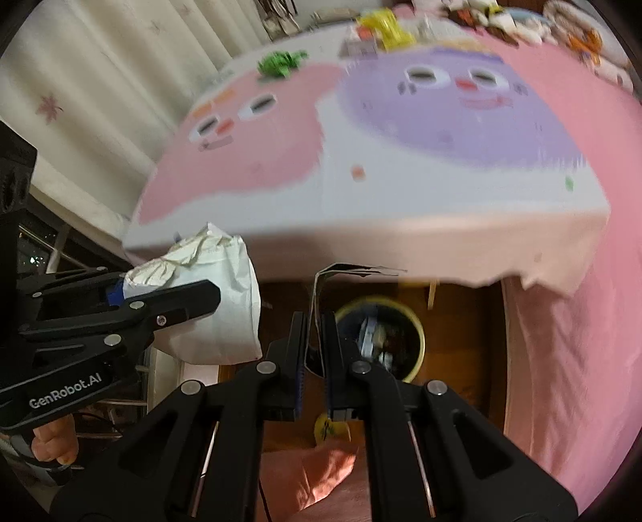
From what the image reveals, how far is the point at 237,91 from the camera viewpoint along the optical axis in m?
0.41

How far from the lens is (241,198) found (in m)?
0.26

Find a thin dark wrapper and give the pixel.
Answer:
[341,268]

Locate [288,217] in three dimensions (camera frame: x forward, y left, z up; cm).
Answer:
(22.4, 2.5, 3.3)

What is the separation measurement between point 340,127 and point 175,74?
55.0cm

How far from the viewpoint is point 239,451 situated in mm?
44

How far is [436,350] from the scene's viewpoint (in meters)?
0.67

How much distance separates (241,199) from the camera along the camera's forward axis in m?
0.26

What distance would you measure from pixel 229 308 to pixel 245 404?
84 millimetres

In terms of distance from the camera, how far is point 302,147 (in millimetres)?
258

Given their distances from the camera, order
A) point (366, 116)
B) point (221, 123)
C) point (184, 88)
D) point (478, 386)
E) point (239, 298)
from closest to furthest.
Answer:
point (239, 298), point (366, 116), point (221, 123), point (184, 88), point (478, 386)

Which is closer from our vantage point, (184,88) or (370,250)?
(370,250)

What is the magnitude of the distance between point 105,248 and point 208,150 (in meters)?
0.32

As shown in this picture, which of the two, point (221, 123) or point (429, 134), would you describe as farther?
point (221, 123)

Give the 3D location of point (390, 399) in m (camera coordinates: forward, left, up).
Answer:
(0.062, -0.022, -0.043)

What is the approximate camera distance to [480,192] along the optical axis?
17.3 cm

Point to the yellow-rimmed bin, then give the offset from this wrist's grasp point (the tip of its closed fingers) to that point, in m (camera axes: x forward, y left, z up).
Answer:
[381, 337], offset (0.539, -0.189, -0.205)

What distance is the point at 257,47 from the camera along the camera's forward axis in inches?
31.40

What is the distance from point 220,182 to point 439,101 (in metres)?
0.29
